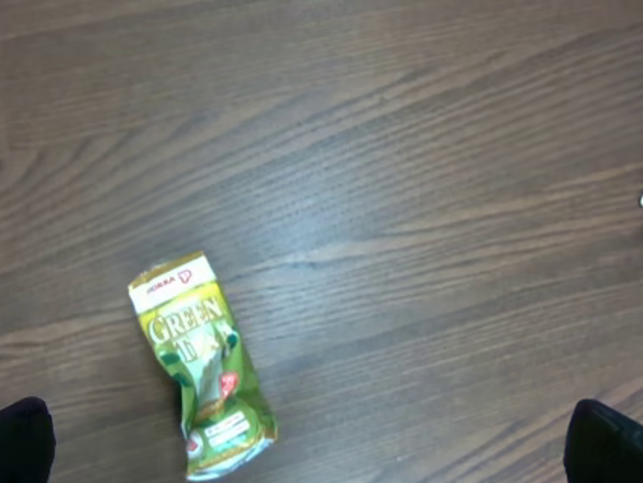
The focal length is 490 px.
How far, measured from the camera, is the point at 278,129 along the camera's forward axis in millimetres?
375

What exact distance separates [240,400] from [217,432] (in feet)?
0.071

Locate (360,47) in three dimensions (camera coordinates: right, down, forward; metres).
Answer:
(0.030, -0.154, 0.398)

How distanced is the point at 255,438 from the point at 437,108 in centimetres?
28.2

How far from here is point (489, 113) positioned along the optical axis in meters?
0.407

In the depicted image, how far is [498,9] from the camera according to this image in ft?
1.395

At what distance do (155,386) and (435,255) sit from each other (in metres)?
0.224

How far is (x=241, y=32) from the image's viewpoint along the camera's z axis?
383 mm

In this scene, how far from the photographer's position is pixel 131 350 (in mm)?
331

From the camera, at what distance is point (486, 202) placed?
0.393 m

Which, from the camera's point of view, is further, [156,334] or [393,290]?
[393,290]

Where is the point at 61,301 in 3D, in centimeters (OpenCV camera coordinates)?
(-17.8, 4.1, 32.8)

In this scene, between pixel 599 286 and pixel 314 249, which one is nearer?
pixel 314 249

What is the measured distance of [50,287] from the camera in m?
0.328

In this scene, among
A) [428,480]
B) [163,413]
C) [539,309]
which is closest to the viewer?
[163,413]

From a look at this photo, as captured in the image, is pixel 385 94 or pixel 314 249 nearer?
pixel 314 249

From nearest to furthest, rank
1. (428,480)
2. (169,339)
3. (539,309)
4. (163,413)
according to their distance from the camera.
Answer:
(169,339), (163,413), (428,480), (539,309)

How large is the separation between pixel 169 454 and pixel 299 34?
32.5 centimetres

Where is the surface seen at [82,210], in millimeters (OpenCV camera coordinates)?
(-169, -22, 341)

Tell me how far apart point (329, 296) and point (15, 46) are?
29.4 cm

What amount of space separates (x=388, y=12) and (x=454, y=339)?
266 mm

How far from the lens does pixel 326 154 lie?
1.239 ft

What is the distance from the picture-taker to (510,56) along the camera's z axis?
419 mm
